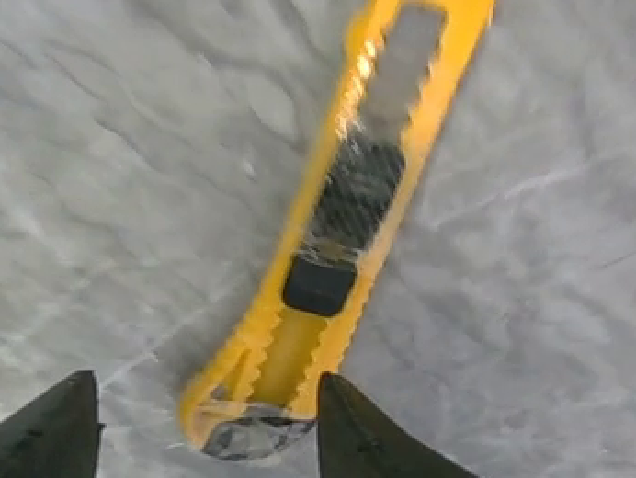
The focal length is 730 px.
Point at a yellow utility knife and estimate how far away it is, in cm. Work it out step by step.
Position in the image: (410, 43)
Endpoints: (319, 134), (418, 179)
Size in pixels = √((418 - 319)² + (179 - 134)²) = 109 px
True size ≈ 2.2 cm
Depth = focal length × true size / size in pixels = 730 × 2.2 / 109 = 14.7 cm
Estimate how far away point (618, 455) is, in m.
0.19
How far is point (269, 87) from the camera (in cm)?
15.0
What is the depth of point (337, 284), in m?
0.16
